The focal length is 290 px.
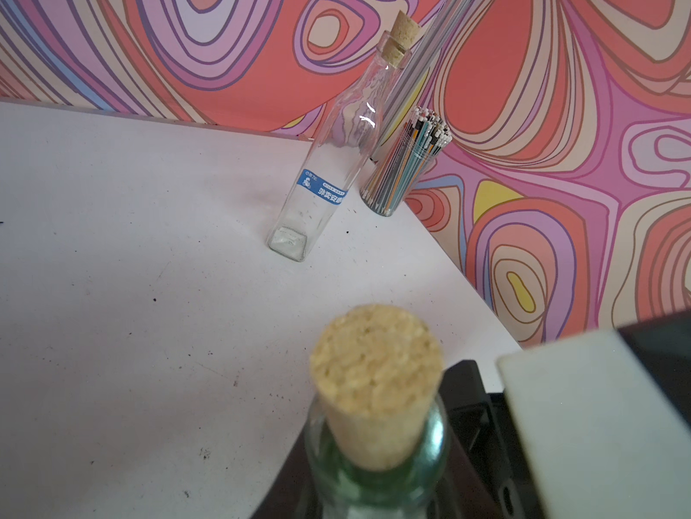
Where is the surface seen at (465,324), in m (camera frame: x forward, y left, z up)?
(0.507, -0.217, -0.109)

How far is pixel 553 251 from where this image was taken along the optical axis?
0.557 meters

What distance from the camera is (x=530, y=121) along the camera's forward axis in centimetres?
54.4

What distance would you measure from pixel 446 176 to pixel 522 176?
0.168 m

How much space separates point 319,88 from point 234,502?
61.1 centimetres

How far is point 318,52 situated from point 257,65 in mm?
119

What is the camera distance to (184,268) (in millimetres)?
314

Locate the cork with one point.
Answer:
(374, 376)

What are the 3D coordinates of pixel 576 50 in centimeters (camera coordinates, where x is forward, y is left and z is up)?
(47.8, -41.4, 35.0)

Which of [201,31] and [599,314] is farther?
[599,314]

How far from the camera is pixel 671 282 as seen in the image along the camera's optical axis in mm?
447

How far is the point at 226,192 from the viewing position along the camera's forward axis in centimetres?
41.0

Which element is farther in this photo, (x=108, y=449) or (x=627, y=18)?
(x=627, y=18)

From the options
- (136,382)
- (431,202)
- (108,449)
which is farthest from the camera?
(431,202)

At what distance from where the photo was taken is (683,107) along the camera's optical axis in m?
0.403

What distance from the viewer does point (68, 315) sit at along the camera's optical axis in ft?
0.803

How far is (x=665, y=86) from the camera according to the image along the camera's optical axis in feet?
1.352

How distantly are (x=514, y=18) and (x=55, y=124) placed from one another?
2.418 ft
